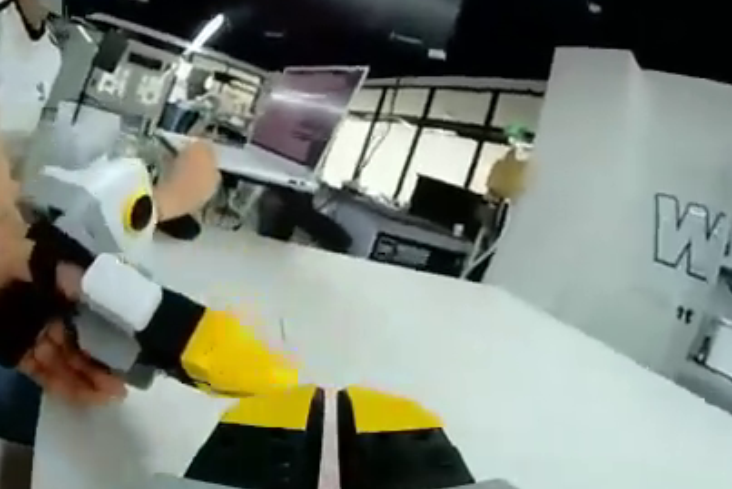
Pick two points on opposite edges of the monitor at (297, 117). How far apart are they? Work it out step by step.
Real size ≈ 21.7 cm
Edges: (279, 153), (324, 67)
Apparent size = √((324 - 279)² + (153 - 67)²) = 97 px
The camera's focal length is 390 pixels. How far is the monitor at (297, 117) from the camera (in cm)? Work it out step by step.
Depth = focal length · real size / apparent size = 390 · 21.7 / 97 = 87.2 cm
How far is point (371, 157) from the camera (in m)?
5.289
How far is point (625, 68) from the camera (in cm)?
204.3
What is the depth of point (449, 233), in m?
2.755
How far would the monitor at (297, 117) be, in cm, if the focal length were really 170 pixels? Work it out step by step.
Depth = focal length · real size / apparent size = 170 · 21.7 / 97 = 38.0 cm
